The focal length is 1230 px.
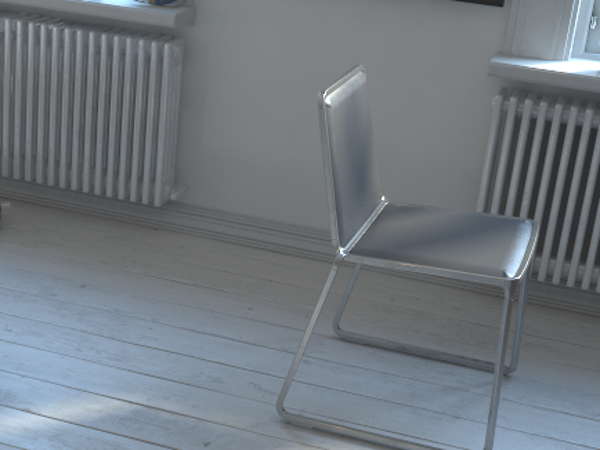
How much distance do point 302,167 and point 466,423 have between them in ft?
4.09

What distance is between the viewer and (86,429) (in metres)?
2.81

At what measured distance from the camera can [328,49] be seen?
3.88 meters

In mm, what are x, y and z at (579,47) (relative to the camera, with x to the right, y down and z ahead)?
(834, -529, 3739)

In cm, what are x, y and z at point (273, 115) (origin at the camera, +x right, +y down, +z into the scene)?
(-9, -36, 399)

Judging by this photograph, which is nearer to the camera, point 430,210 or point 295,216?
point 430,210

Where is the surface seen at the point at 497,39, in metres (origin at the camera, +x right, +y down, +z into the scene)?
(0.59, -0.55, 3.73)

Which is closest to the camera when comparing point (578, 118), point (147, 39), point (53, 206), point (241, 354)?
point (241, 354)

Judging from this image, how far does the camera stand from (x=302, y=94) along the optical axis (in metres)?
3.94

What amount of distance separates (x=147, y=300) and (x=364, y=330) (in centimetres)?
64

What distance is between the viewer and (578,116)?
362cm

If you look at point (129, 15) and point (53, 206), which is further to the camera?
point (53, 206)

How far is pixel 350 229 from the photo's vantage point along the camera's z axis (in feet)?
9.57

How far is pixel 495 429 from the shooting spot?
9.95 ft

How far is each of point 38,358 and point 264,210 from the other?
1.18 meters

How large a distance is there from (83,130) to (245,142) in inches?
21.5

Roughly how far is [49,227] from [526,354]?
162 cm

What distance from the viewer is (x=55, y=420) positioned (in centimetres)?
284

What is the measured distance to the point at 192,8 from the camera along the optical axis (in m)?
3.93

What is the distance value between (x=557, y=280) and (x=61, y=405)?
5.27 feet

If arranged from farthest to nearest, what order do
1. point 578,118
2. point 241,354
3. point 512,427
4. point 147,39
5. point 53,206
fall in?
point 53,206 → point 147,39 → point 578,118 → point 241,354 → point 512,427

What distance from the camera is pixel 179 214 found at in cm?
416

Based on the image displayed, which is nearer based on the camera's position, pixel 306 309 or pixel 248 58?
pixel 306 309
